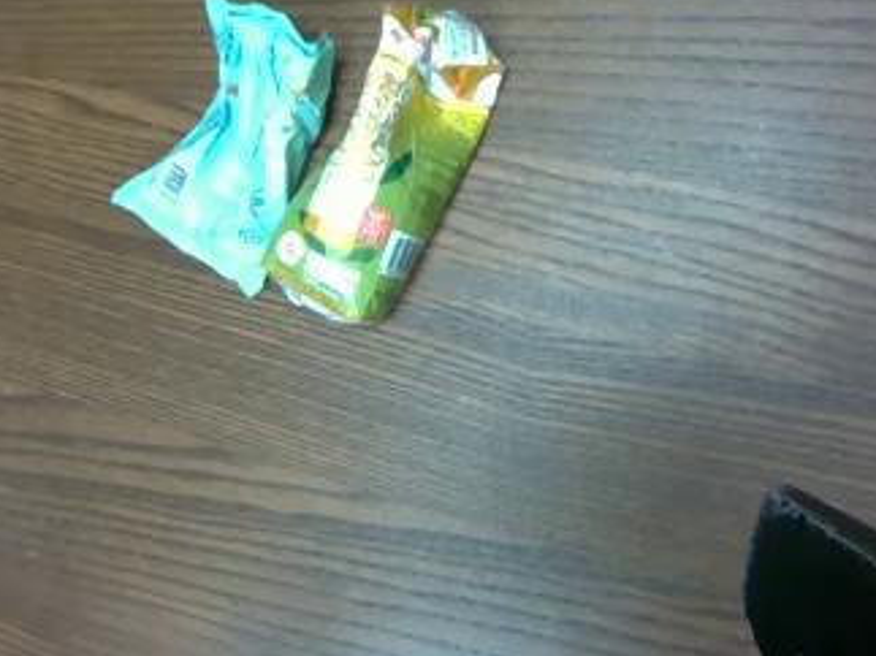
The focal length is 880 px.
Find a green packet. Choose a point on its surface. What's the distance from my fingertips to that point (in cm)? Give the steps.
Where the fingertips would meet: pixel (315, 535), depth ≈ 9.5 cm
Green packet: pixel (359, 226), depth ≈ 36.7 cm
Ahead = object depth - fingertip depth = 36.7 - 9.5 = 27.2 cm
Right of the fingertips ≈ 1.8 cm
Down from the fingertips ≈ -2.9 cm
Straight-line distance = sqrt(ahead^2 + right^2 + down^2) = sqrt(27.2^2 + 1.8^2 + (-2.9)^2) = 27.4 cm
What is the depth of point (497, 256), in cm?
39.3
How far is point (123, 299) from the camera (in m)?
0.45
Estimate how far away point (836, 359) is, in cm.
34.4
